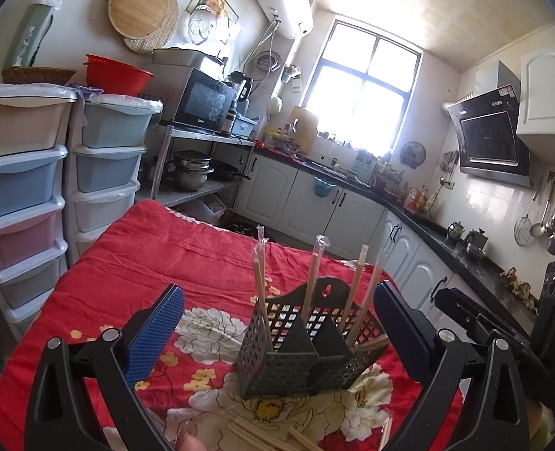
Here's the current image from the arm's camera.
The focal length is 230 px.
Which sits closer to the camera, the red floral cloth at (162, 255) or the dark grey perforated utensil basket at (287, 361), in this frame? Use a full sentence.
Answer:
Comparing the red floral cloth at (162, 255) with the dark grey perforated utensil basket at (287, 361), the nearer to the camera is the dark grey perforated utensil basket.
Which sits closer to the camera, point (342, 156) or point (256, 179), in this frame? Use a full sentence.
Answer:
Comparing point (342, 156) with point (256, 179), the nearer to the camera is point (256, 179).
Which sits closer to the camera, point (279, 338) or point (168, 247), in this frame? Use a full sentence.
Answer:
Comparing point (279, 338) with point (168, 247), the nearer to the camera is point (279, 338).
Which sits closer to the camera, point (277, 121) or point (245, 239), in this frame? Use a full sentence.
Answer:
Comparing point (277, 121) with point (245, 239), the nearer to the camera is point (245, 239).
How far is point (371, 134) from me, looking through this camera (cm)? Use a full sentence.
Answer:
From the viewpoint of this photo, point (371, 134) is 231.5 cm away.
What's the straight distance from the dark grey perforated utensil basket at (287, 361) over to the red floral cloth at (162, 255) (cm)? Use a full sentence.
Answer:
Going straight from the dark grey perforated utensil basket at (287, 361) to the red floral cloth at (162, 255) covers 33.8 cm.
how far is point (168, 247) from point (256, 179) in real life
Use cm. Use a full sentence.
Answer:
The segment joining point (256, 179) and point (168, 247) has a length of 164.5 cm.
